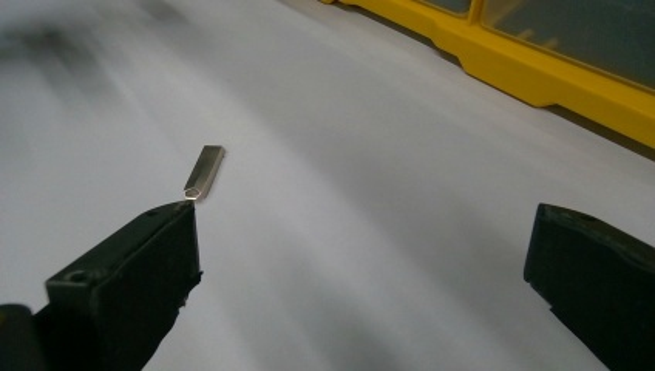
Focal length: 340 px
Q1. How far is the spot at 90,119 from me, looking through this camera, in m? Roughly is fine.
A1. 0.24 m or so.

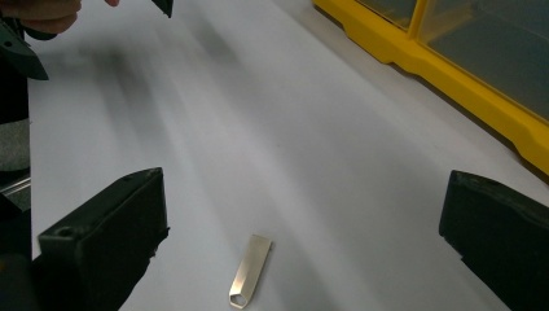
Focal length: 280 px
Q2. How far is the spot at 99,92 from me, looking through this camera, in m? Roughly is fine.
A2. 0.26 m or so.

